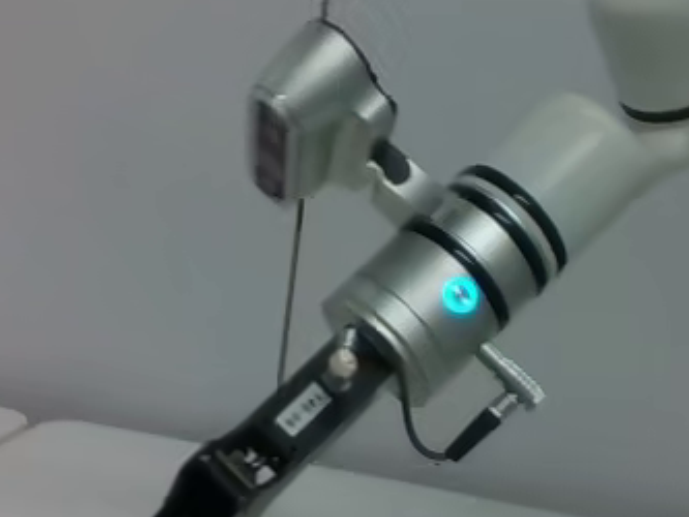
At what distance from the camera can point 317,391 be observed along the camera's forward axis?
479 mm

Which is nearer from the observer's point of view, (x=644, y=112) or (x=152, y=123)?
(x=644, y=112)

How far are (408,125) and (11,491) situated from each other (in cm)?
34.2

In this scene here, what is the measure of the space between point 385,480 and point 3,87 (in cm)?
37.8

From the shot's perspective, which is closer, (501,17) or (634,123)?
(634,123)

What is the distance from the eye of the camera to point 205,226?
2.841 feet

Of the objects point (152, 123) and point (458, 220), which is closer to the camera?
point (458, 220)

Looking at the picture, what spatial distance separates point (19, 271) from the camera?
0.893 meters

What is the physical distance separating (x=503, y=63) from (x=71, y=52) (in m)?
0.294

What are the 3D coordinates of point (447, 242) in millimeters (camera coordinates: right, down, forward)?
(41, -6, 501)

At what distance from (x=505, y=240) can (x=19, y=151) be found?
1.586 ft

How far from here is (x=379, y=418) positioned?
0.851 metres

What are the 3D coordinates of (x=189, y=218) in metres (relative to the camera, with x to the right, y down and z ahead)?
(-0.107, -0.028, 0.867)

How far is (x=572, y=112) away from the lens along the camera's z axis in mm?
529

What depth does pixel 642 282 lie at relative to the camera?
810mm

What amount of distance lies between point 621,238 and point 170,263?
30.5 cm

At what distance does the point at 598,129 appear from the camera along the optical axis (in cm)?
52.3

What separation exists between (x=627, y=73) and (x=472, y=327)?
124 millimetres

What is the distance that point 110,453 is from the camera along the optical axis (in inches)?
32.31

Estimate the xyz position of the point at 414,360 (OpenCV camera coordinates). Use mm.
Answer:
(27, 40, 485)

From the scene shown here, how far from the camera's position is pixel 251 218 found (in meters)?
0.860
